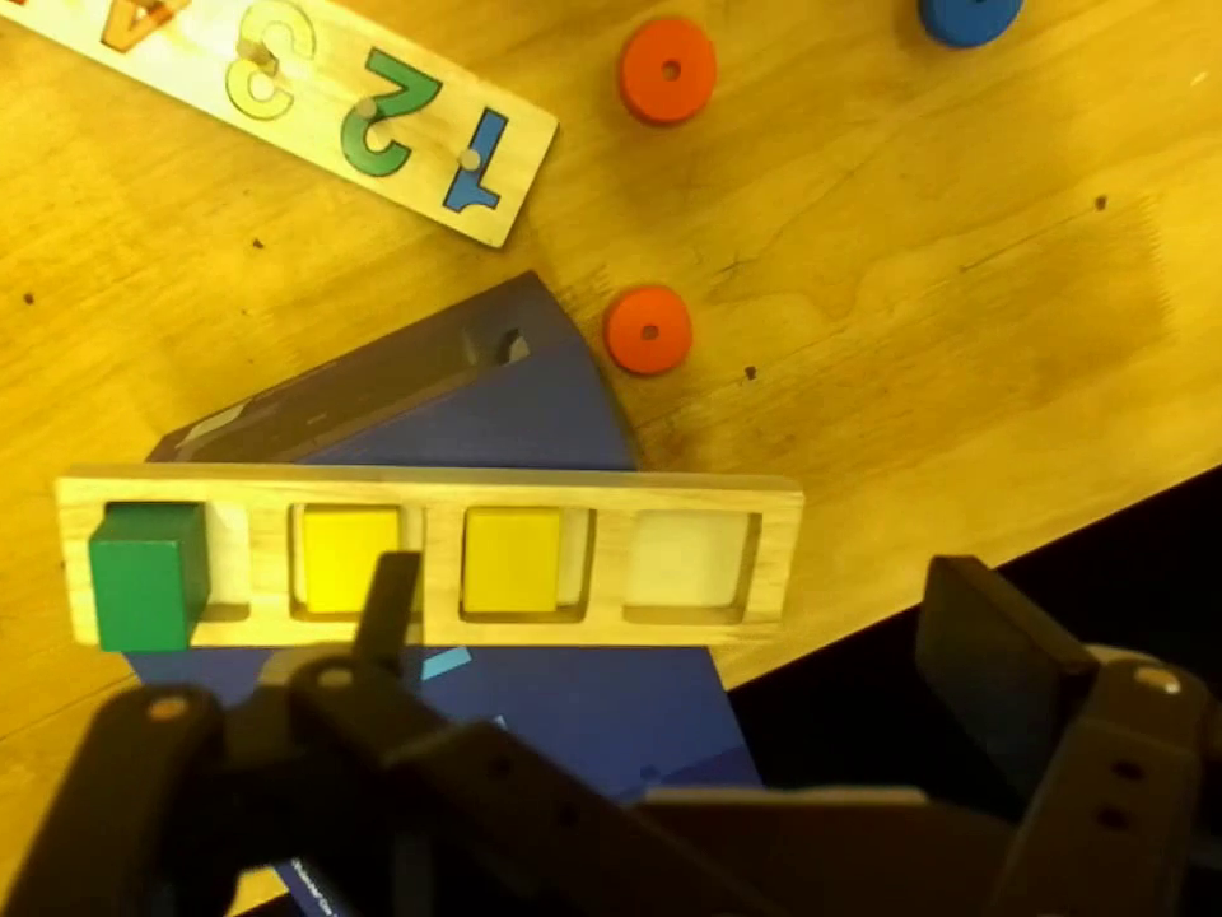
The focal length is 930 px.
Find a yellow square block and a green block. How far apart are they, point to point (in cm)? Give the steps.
Yellow square block: pixel (512, 533), depth ≈ 27.8 cm
Green block: pixel (149, 545), depth ≈ 24.4 cm
Difference in the image plane ≈ 9.5 cm
Depth difference = 27.8 − 24.4 = 3.4 cm
Distance = √(difference in the image plane² + depth difference²) = √(9.5² + 3.4²) = 10.1 cm
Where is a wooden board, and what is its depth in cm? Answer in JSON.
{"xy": [290, 68], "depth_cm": 33.4}
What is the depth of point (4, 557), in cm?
40.7
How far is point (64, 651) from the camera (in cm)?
42.7
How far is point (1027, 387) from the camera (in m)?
0.420
